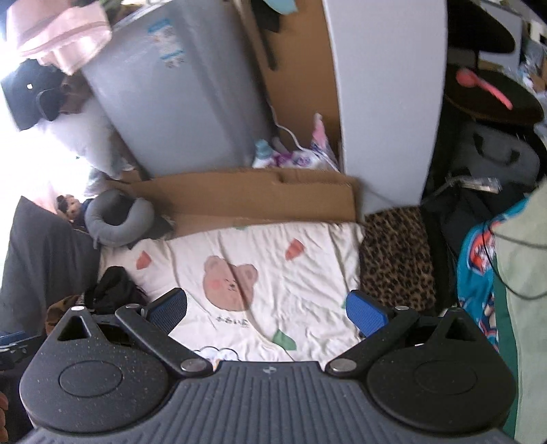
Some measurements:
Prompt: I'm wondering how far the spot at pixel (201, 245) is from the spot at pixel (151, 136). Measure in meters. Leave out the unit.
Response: 0.432

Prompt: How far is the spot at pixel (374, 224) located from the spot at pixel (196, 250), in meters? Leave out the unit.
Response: 0.614

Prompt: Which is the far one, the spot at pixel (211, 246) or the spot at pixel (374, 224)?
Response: spot at pixel (211, 246)

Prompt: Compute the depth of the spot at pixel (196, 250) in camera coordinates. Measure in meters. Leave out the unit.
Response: 0.900

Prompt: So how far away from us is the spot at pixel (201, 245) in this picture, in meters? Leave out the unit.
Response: 0.909

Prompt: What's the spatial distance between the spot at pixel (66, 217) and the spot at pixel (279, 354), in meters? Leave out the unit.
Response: 0.971

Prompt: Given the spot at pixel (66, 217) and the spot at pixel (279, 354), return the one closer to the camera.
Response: spot at pixel (279, 354)

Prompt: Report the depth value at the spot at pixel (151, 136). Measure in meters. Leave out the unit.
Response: 0.761

